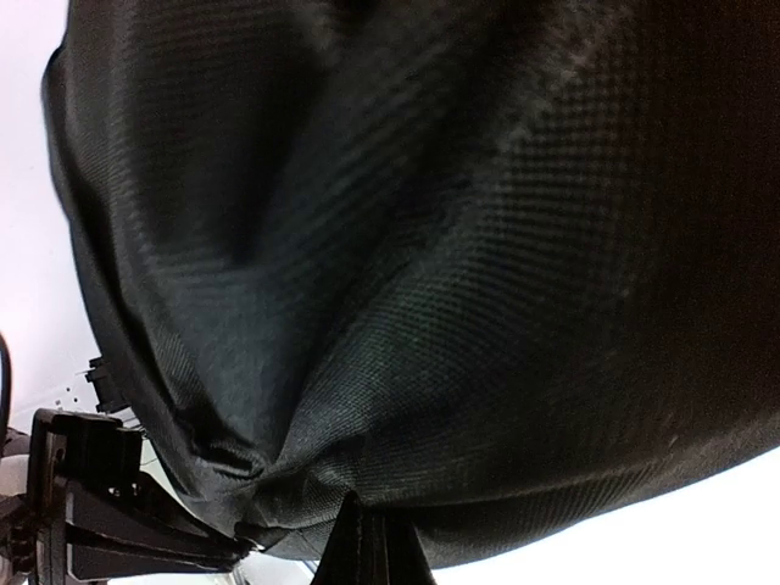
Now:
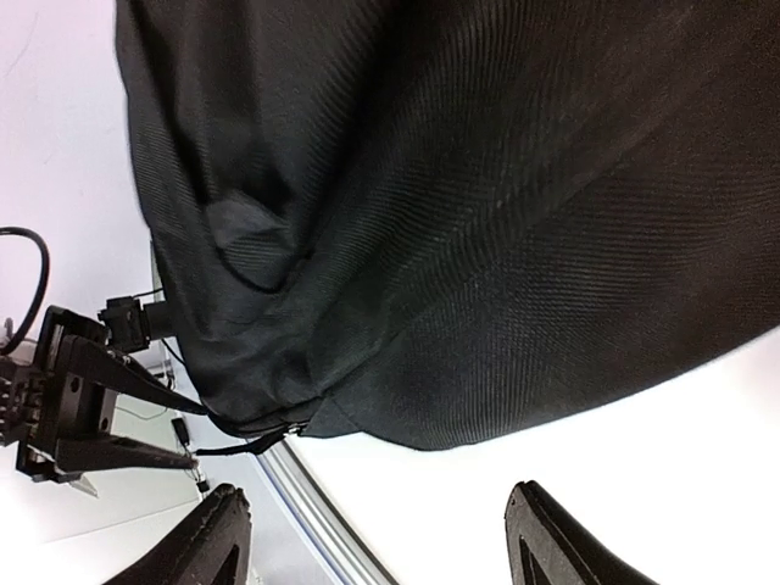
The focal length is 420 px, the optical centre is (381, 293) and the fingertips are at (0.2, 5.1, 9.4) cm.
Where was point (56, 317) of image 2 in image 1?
[46, 425]
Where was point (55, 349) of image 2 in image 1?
[50, 470]
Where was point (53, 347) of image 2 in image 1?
[48, 464]
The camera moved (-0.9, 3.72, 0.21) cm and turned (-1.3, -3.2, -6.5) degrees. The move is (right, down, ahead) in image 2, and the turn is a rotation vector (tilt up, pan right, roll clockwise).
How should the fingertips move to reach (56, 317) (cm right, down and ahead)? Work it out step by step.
Match in image 1: (46, 425)
Lens distortion: too large to triangulate
Estimated depth ≈ 18.6 cm
Right of the camera ≈ -18.1 cm
Down from the camera ≈ 1.3 cm
Offset = (right, down, depth) − fingertips = (-18.1, 1.3, 18.6) − (0.2, 5.1, 9.4) = (-18.3, -3.8, 9.2) cm
Between the fingers? no
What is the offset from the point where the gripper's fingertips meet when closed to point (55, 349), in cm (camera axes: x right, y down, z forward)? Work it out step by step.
Match in image 1: (50, 470)
Lens distortion: too large to triangulate
Estimated depth ≈ 18.3 cm
Right of the camera ≈ -18.0 cm
Down from the camera ≈ 3.1 cm
Offset = (right, down, depth) − fingertips = (-18.0, 3.1, 18.3) − (0.2, 5.1, 9.4) = (-18.2, -2.0, 8.9) cm
Between the fingers? no
